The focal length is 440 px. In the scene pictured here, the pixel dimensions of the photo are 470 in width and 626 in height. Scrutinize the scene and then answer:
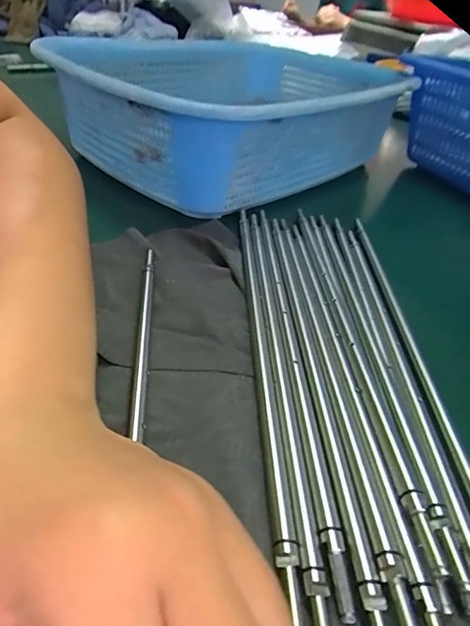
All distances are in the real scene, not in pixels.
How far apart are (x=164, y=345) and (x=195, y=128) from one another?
0.150 m

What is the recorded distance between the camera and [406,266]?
0.546m

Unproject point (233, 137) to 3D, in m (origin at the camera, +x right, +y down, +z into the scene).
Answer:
(-0.001, -0.116, 0.286)

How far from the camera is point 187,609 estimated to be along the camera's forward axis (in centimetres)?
8.9

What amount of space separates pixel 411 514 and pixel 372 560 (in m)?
0.021

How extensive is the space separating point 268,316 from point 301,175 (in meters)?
0.194

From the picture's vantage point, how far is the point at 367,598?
13.5cm

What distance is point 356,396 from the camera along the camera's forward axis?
19.9cm

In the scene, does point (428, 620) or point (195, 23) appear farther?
point (195, 23)

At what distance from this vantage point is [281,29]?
0.840m

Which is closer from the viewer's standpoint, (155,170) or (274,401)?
(274,401)

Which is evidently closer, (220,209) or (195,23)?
(220,209)

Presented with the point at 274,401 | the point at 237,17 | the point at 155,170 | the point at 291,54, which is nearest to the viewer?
the point at 274,401

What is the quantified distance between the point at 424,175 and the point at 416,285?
0.140m

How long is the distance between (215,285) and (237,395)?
0.085 m

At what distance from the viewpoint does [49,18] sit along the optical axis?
29.16 inches

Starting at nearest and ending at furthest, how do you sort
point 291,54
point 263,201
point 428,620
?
point 428,620, point 263,201, point 291,54

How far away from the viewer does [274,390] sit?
0.202 metres

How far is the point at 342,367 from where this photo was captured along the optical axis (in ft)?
0.697

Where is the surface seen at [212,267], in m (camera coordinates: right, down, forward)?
(-0.015, -0.029, 0.277)

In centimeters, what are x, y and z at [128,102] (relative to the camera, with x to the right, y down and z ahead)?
(-7.2, -14.3, 29.6)

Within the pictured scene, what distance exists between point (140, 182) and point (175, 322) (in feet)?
0.542

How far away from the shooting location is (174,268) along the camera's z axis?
27.2 centimetres
